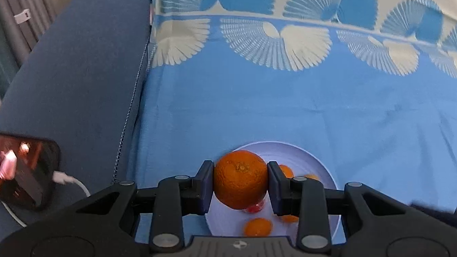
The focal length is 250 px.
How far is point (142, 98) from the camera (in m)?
0.455
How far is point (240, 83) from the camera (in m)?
0.507
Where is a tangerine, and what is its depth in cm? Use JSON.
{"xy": [241, 175], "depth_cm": 13.0}
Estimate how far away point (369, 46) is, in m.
0.613
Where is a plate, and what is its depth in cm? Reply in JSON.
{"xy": [225, 221], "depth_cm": 33.0}
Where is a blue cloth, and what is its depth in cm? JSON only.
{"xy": [74, 94], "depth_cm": 27.8}
